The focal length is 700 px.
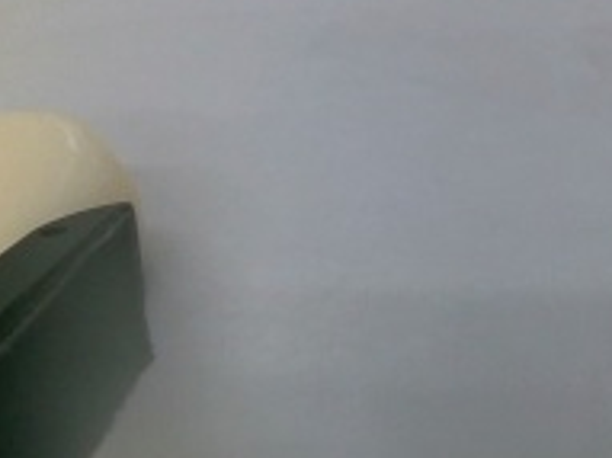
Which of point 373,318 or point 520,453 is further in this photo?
point 373,318

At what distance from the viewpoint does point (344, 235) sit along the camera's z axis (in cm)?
18.2

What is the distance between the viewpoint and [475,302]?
0.16 metres

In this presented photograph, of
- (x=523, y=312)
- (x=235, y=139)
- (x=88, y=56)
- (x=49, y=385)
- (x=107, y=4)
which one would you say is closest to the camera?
(x=49, y=385)

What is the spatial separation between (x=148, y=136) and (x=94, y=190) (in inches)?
2.70

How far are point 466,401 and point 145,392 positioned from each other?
6.8cm

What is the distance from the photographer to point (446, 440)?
0.14 meters

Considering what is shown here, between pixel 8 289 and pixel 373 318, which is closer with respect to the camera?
pixel 8 289

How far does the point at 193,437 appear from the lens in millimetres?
147

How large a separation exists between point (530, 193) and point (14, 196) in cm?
12.4

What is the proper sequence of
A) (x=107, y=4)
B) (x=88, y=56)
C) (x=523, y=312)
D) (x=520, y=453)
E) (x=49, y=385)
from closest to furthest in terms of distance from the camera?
(x=49, y=385) < (x=520, y=453) < (x=523, y=312) < (x=88, y=56) < (x=107, y=4)

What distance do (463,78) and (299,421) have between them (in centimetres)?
13.2

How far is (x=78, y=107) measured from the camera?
24.3 cm

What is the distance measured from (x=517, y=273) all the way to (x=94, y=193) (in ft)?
0.32

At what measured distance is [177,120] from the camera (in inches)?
9.06

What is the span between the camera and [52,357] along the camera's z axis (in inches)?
3.02

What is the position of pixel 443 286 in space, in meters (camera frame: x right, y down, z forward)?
(0.033, 0.014, 0.165)

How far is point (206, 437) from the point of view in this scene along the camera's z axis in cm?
14.7

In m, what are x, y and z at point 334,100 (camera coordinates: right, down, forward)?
(0.010, -0.042, 0.227)

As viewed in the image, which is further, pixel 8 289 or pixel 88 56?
pixel 88 56

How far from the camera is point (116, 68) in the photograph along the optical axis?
0.850 feet

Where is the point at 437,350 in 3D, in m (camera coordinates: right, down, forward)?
(0.029, 0.027, 0.152)

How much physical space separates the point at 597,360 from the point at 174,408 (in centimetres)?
9.0
